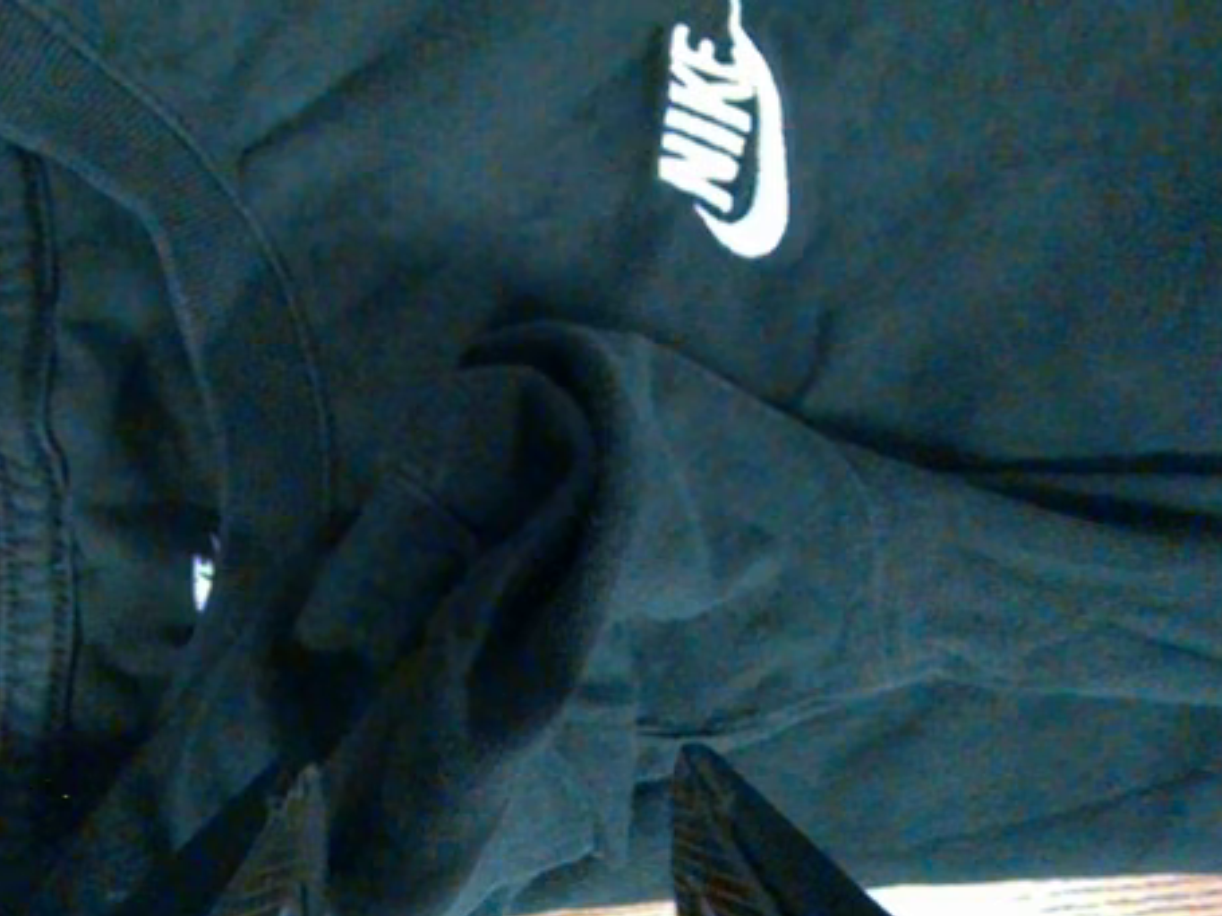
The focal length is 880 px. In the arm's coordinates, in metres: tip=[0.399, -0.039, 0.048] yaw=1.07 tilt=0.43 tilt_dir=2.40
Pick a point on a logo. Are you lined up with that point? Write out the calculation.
Logo: pixel (731, 173)
Going straight down, the gripper lands at: (476, 717)
Error right in the picture ≈ 0.046 m
Error up in the picture ≈ 0.085 m
Picture right, in the arm's axes = (cos(yaw), sin(yaw)) = (cos(1.07), sin(1.07)) = (0.480, 0.877)
Picture up, in the arm's axes = (-sin(yaw), cos(yaw)) = (-0.877, 0.480)
Move = error right × picture right + error up × picture up = 0.046 × (0.480, 0.877) + 0.085 × (-0.877, 0.480) = (-0.052, 0.081) m
Goal = tip + move = (0.399, -0.039) + (-0.052, 0.081) = (0.347, 0.042) m
Distance to move = √((-0.052)² + 0.081²) = 0.096 m
Lined up (within 0.02 m)? 0.096 ≥ 0.02, so no
